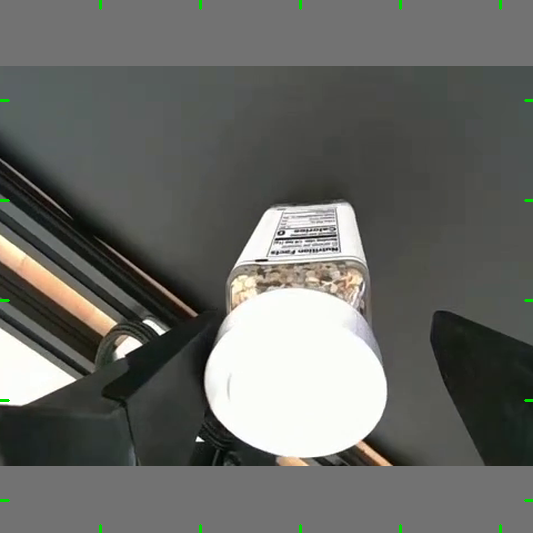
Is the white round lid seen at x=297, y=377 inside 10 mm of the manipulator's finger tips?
no
